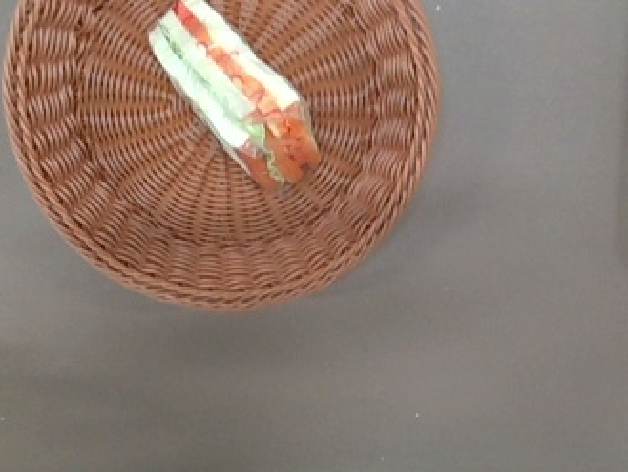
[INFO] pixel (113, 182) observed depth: 56 cm
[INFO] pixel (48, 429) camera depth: 62 cm
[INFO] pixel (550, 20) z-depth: 55 cm
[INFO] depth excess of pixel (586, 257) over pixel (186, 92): 12 cm
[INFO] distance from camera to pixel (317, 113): 55 cm
